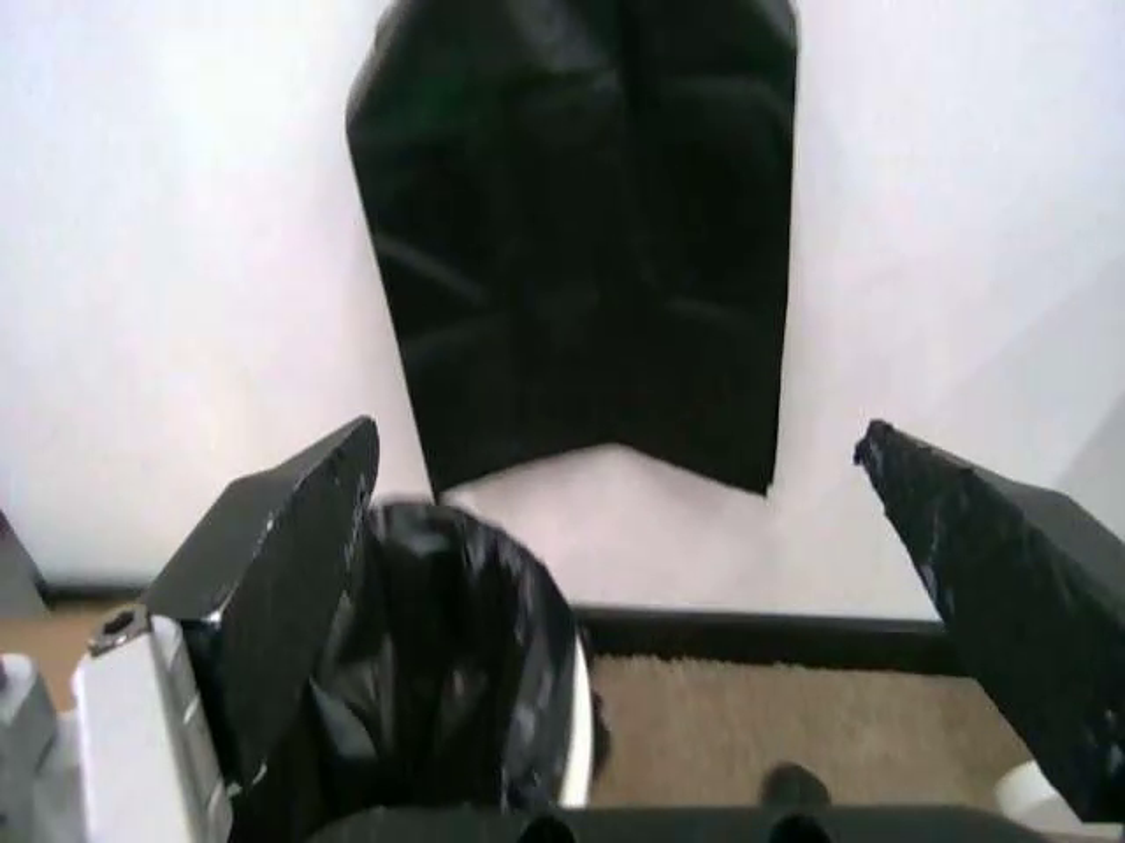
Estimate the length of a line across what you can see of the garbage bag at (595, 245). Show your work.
Physical size ~ 28.6 cm
Opposite edges: (375, 245), (788, 245)
Size in pixels = 788 - 375 = 413 px
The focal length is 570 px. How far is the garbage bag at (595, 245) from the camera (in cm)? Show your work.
Depth = focal length * physical size / size in pixels = 570 * 28.6 / 413 = 39.5 cm
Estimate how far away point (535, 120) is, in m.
0.379
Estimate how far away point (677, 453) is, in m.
0.469
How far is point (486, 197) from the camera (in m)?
0.402
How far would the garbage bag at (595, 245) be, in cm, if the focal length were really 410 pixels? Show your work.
Depth = focal length * physical size / size in pixels = 410 * 28.6 / 413 = 28.4 cm
